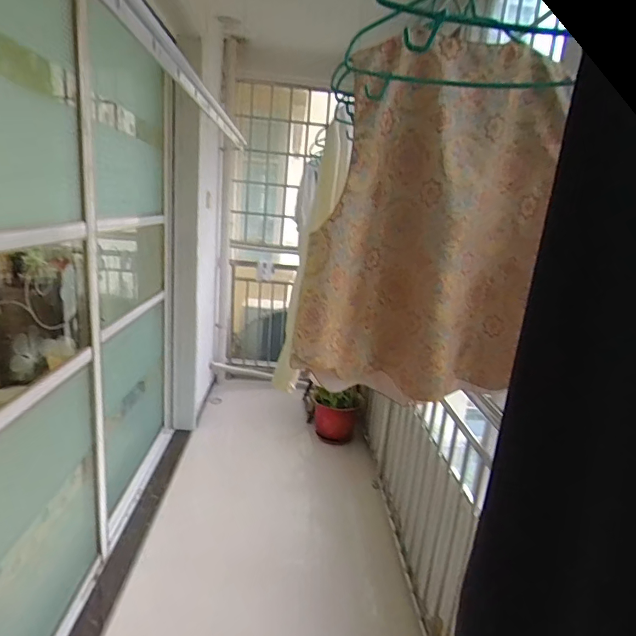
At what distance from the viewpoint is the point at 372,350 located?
776 mm

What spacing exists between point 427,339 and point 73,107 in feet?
4.717

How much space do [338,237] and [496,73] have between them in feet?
1.115

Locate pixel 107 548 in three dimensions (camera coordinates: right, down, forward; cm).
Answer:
(-92.8, 101.7, 193.0)

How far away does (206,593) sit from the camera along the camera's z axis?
91.63 inches

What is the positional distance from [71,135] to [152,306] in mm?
1476

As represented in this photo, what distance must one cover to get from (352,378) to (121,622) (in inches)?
73.26

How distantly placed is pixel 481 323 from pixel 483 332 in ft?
0.053

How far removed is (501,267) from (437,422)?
3.967 ft

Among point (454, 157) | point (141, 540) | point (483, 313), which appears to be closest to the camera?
point (454, 157)

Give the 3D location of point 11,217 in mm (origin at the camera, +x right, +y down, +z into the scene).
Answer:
(-1074, -350, 1531)

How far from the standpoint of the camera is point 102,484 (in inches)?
71.42

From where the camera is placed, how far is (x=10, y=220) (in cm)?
153.6

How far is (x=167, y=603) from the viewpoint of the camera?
2.107 meters

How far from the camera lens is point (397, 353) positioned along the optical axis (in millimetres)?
753

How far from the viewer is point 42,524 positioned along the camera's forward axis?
134.9cm

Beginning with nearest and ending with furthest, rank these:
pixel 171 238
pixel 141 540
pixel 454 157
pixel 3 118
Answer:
pixel 454 157 → pixel 3 118 → pixel 141 540 → pixel 171 238

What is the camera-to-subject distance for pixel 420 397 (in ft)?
2.479

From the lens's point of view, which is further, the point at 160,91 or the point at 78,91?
the point at 160,91

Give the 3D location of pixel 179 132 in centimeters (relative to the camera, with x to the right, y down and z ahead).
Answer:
(-82.9, -110.8, 261.0)

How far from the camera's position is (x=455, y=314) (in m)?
0.722

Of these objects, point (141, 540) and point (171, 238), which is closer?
point (141, 540)
